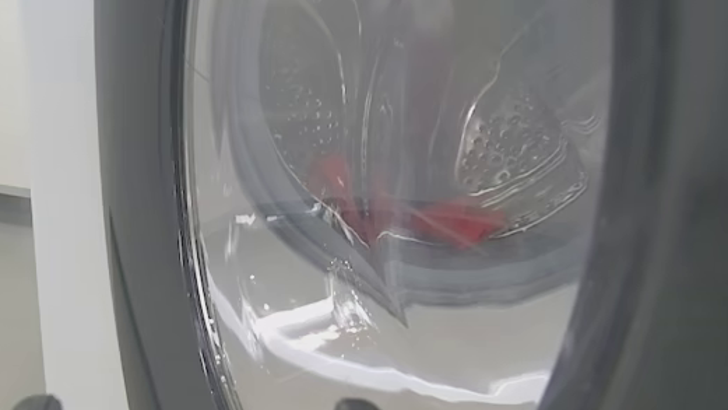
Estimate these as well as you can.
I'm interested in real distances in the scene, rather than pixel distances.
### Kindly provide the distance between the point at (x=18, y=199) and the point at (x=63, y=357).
approximately 0.617 meters

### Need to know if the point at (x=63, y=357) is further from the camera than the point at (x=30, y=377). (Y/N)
N

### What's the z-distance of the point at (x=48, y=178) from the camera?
approximately 0.414 meters

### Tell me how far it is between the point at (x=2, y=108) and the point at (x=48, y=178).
approximately 0.607 meters

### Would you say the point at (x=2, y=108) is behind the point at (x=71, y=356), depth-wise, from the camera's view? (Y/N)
Y

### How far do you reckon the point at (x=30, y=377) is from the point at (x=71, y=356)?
approximately 0.284 meters

